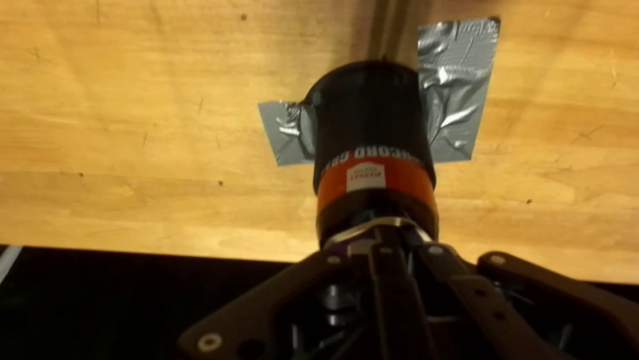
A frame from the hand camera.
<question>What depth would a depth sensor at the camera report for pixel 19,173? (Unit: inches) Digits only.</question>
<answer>14.3</answer>
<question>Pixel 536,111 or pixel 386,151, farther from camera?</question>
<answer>pixel 536,111</answer>
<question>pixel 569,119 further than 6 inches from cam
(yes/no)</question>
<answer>yes</answer>
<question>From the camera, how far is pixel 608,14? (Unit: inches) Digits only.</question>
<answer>8.7</answer>
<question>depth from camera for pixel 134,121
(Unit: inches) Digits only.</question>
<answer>11.9</answer>
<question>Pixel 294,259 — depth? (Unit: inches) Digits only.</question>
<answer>17.7</answer>
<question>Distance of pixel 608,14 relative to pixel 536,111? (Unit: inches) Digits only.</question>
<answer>2.9</answer>
